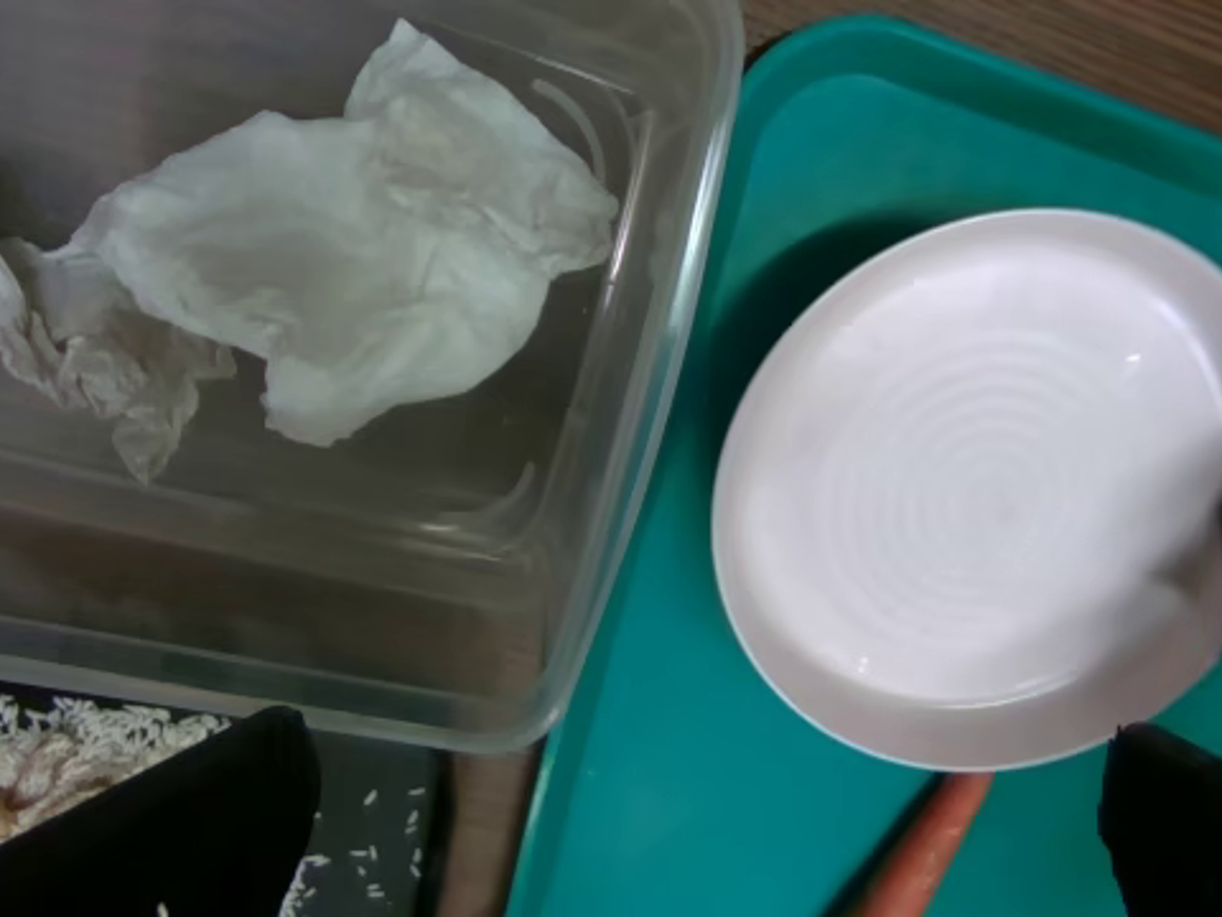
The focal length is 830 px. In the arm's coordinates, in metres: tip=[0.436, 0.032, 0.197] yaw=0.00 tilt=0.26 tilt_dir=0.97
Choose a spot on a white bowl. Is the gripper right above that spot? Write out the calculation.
White bowl: at (1019, 403)
Where the gripper would land: (644, 505)
Error right in the image: about 0.133 m
Error up in the image: about 0.008 m
Image right, in the arm's axes = (cos(yaw), sin(yaw)) = (cos(0.00), sin(0.00)) = (1.000, 0.000)
Image up, in the arm's axes = (-sin(yaw), cos(yaw)) = (0.000, 1.000)
Move = error right * image right + error up * image up = 0.133 * (1.000, 0.000) + 0.008 * (0.000, 1.000) = (0.133, 0.008) m
Target = tip + move = (0.436, 0.032) + (0.133, 0.008) = (0.569, 0.040) m
Distance to move = sqrt(0.133^2 + 0.008^2) = 0.133 m
Lined up (within 0.02 m)? 0.133 >= 0.02, so no
